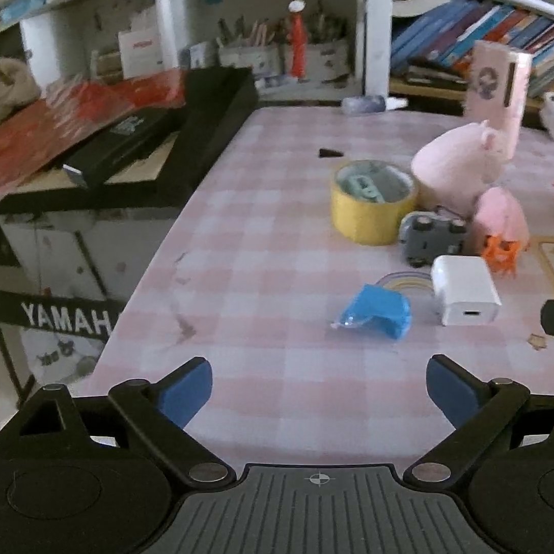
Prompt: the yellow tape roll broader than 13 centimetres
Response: No.

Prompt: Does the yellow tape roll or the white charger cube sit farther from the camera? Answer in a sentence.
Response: That's the yellow tape roll.

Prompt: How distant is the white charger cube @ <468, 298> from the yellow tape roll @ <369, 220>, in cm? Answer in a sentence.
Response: I get 11.5 centimetres.

